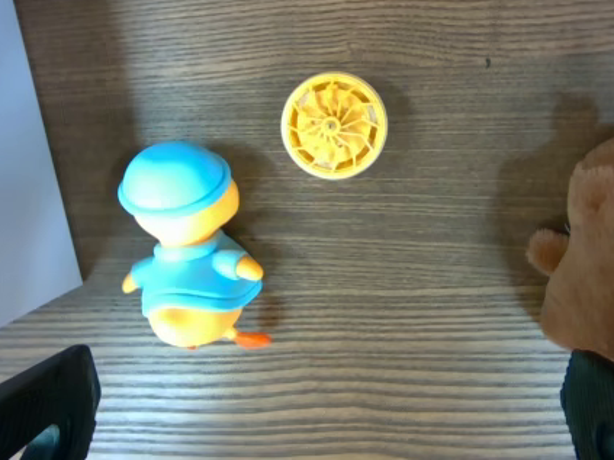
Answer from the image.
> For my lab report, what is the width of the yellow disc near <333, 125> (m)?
0.050 m
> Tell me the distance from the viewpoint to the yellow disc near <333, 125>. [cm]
22.8 cm
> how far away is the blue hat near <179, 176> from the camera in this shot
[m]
0.216 m
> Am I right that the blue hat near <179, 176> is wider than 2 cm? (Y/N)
Y
